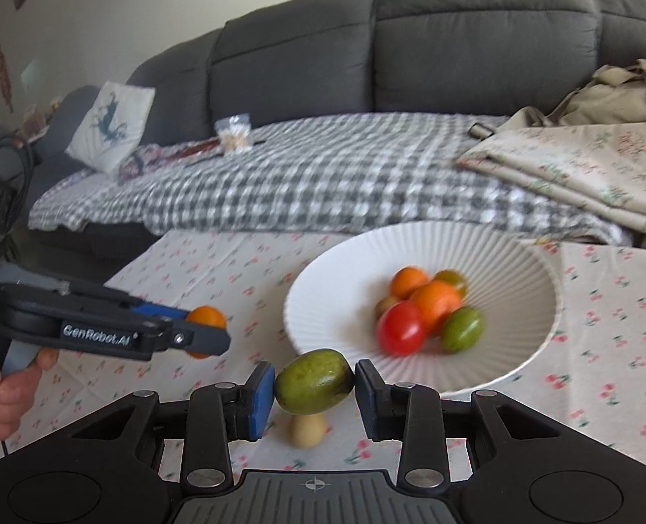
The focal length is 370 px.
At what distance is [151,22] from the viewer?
4.397ft

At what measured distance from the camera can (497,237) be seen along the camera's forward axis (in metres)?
0.315

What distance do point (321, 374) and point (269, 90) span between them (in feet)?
3.449

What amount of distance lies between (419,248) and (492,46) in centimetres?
64.3

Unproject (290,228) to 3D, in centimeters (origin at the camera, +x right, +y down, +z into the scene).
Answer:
(-4.3, -4.5, 48.9)

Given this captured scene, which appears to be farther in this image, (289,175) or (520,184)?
(289,175)

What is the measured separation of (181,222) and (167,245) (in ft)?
0.185

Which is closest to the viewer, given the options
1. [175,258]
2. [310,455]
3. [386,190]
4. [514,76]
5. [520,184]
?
[310,455]

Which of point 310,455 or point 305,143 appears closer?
point 310,455

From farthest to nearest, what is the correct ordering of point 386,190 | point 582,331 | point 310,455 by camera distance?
point 386,190 > point 582,331 > point 310,455

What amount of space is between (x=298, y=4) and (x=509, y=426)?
4.052 ft

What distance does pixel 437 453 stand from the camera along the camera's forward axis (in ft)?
0.204

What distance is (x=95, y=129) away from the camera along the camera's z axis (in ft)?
4.025

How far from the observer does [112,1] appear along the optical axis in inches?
54.05

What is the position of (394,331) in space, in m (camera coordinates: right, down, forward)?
(0.048, 0.046, 0.245)

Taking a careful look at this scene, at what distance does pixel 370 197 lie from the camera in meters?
0.452

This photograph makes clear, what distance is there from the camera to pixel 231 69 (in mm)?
1085

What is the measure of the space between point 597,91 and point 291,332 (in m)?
0.696

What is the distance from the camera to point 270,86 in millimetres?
1011

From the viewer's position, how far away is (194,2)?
121.5 cm

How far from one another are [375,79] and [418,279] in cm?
79.0

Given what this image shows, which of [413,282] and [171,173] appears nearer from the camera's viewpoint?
[413,282]

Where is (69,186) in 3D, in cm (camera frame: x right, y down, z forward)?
(-99.4, -31.1, 119.6)
